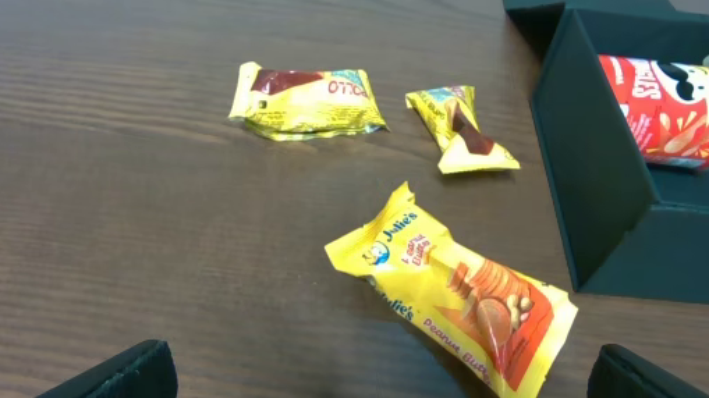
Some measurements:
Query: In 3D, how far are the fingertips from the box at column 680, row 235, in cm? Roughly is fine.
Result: 18cm
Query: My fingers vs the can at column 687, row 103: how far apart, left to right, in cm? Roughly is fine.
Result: right by 19cm
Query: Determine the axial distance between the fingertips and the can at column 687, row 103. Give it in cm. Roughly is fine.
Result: 20cm
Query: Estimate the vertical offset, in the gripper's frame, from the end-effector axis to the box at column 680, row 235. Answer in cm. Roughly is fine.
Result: down by 3cm
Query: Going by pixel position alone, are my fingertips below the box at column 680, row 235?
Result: yes
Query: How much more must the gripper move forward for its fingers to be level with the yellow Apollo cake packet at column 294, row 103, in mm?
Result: 227mm
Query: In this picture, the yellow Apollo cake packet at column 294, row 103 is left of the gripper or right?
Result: left
